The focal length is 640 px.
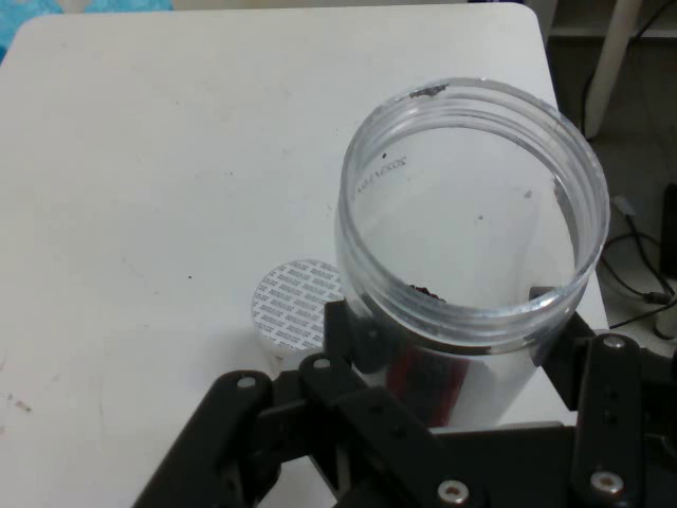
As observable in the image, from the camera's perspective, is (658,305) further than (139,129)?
Yes

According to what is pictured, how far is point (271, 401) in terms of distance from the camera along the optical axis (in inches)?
5.56

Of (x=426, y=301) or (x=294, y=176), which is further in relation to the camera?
(x=294, y=176)

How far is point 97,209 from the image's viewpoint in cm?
58.0

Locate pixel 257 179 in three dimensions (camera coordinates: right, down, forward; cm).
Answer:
(-7.6, -6.9, 59.2)

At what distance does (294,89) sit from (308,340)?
36.5 cm

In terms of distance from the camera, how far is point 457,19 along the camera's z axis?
2.327 feet

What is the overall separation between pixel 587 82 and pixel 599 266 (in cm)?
36.8

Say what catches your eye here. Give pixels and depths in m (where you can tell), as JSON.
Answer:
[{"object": "round white patterned lid", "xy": [295, 304], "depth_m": 0.381}, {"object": "clear plastic jar", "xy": [471, 200]}, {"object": "white table", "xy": [159, 158], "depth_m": 0.613}]

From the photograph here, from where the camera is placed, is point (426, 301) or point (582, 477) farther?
point (426, 301)

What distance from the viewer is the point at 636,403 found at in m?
0.118

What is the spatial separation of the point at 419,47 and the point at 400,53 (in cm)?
2.2

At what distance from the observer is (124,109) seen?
65.4cm

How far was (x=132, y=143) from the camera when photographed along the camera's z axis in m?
0.626

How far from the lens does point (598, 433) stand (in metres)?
0.109

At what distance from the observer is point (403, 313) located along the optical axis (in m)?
0.149

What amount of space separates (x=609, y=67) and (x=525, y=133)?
1.107 m

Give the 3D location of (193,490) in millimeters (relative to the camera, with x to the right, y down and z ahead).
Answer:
(-23, 38, 103)
